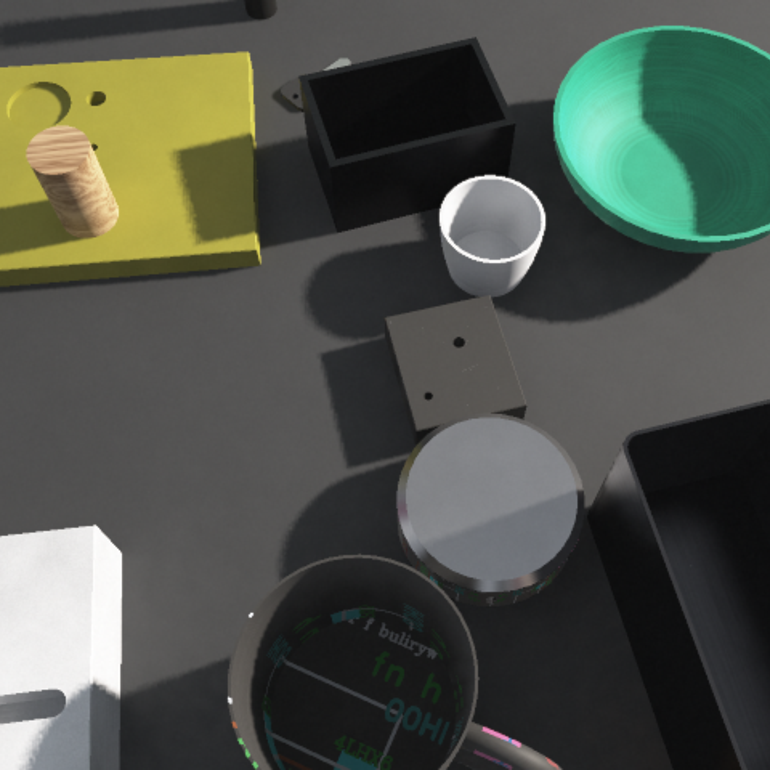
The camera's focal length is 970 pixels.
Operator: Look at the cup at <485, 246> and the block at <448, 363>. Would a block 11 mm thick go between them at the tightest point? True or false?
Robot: false
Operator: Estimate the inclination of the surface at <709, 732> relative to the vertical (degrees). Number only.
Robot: 0
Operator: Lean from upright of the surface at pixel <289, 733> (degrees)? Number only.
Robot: 90
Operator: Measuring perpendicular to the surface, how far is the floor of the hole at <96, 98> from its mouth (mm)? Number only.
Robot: 8
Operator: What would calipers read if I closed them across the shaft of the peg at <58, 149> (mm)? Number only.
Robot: 30
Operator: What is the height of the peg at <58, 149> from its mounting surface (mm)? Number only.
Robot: 53
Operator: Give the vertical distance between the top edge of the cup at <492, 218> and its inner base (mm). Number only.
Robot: 39
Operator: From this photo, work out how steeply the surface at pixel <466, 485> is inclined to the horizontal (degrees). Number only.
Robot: 0
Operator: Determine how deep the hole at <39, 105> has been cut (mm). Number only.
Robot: 4
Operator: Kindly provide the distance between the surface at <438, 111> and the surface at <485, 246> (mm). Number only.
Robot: 93
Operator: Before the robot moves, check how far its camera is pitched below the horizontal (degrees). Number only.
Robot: 64
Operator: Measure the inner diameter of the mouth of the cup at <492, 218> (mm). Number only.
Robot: 50
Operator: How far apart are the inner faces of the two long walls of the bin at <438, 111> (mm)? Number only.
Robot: 55
